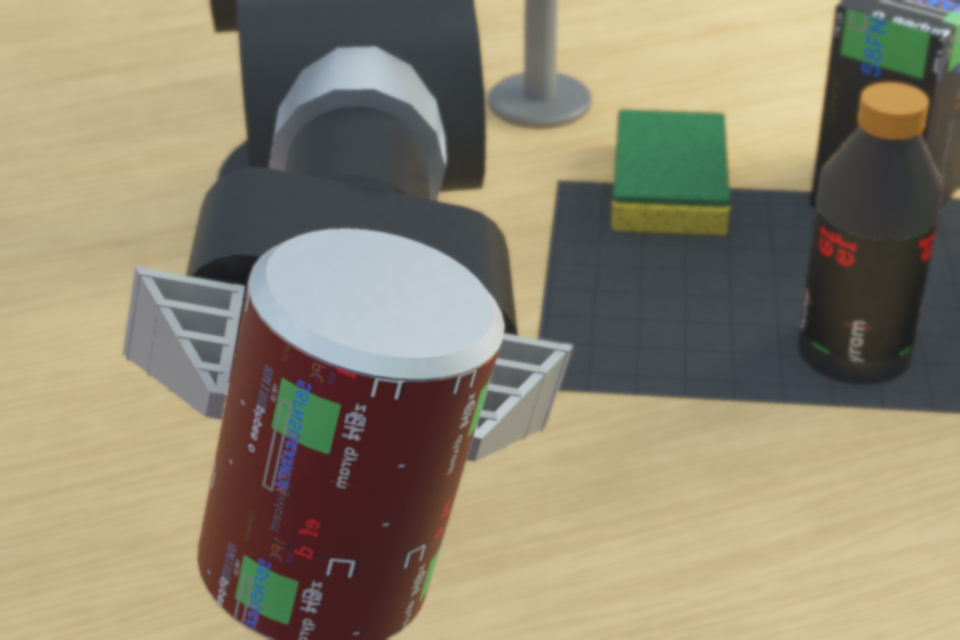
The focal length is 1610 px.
Question: Compute the depth difference, the bottle @ <872, 243> minus the can @ <344, 434>. Measure in centimetres. A rough figure will do. Just the number.
Answer: 32

Question: Tell me the distance between the camera and the surface at <91, 504>. Measure in centimetres. A rough figure will do. Just the number.
Answer: 74

Question: If I'm looking through this camera, how far away is the sponge @ <671, 172> in centimetres? A rough figure will do. Just the number.
Answer: 93

Question: I want to know how far the surface at <434, 389> is from the camera. Measure in centimetres. A rough figure will do. Just the number.
Answer: 44

Question: Give the 3D distance separating the bottle @ <872, 243> and the sponge @ <671, 172>. Measure in centimetres. A rough figure will do. Just the number.
Answer: 19

Question: dist the can @ <344, 434> to the surface at <441, 136> in centimetres? A rough figure will do. Just the number.
Answer: 23

Question: Please determine how far apart the surface at <146, 409> and the surface at <805, 245> are. Measure in centimetres. A rough figure will do. Just the number.
Answer: 38

